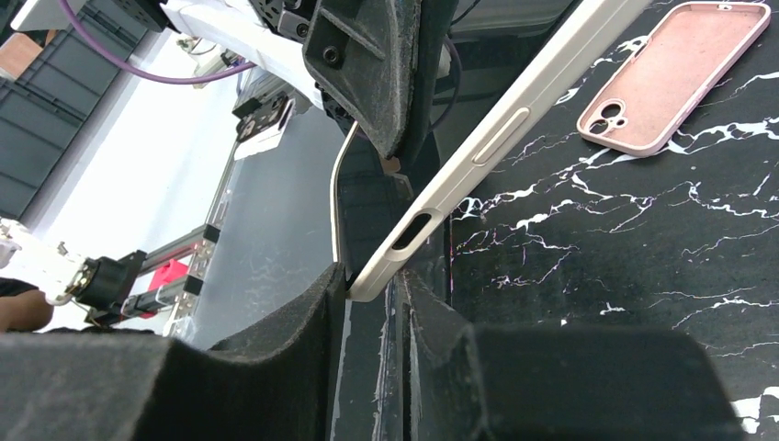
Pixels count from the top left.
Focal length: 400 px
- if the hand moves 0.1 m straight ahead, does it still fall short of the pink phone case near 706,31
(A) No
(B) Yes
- B
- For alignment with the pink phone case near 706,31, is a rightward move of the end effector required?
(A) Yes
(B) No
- A
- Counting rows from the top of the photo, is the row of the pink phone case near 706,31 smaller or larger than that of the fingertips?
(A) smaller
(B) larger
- A
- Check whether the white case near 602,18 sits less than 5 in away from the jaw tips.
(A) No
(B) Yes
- B
